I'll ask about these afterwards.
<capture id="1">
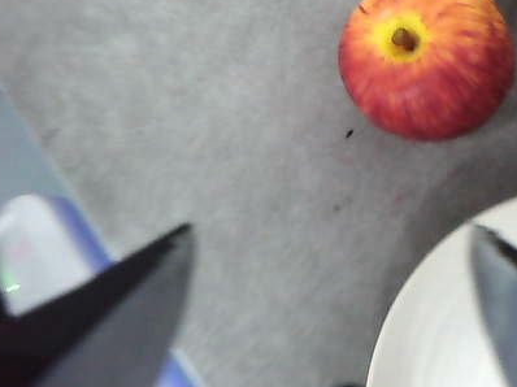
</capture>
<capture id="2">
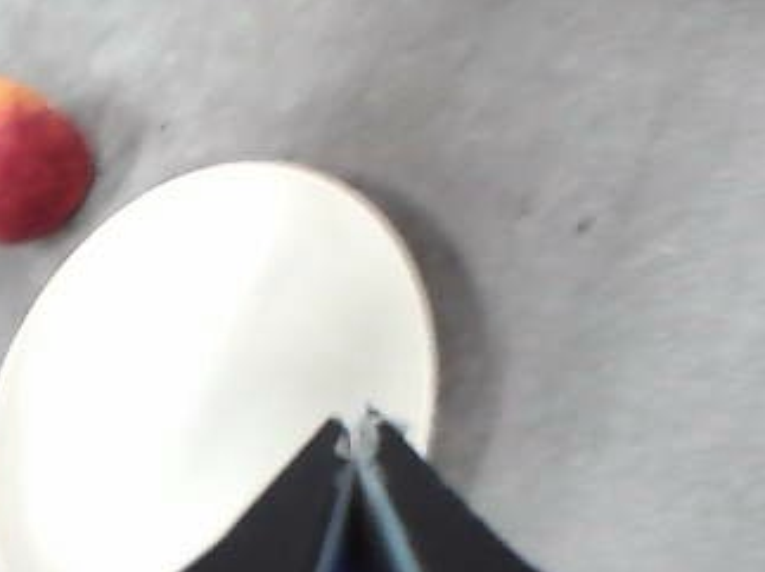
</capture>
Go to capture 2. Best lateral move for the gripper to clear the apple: right.
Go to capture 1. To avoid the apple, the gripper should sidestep left.
